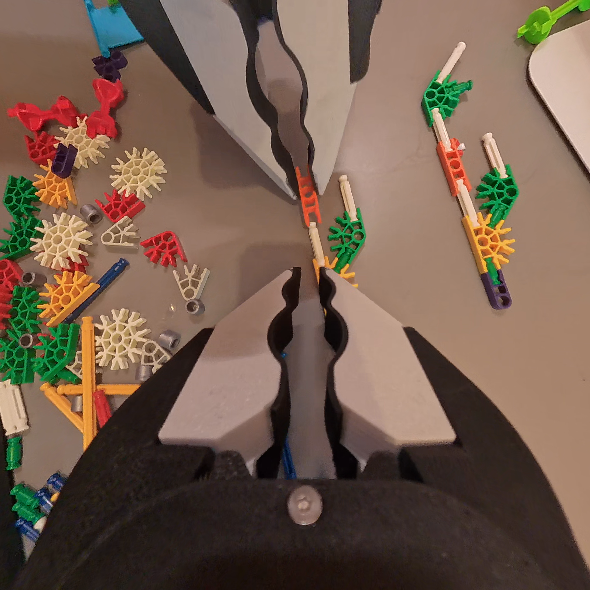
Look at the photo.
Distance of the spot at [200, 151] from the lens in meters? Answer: About 0.218 metres.
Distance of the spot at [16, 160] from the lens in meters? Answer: About 0.232 metres.
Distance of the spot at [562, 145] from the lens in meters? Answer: About 0.189 metres.
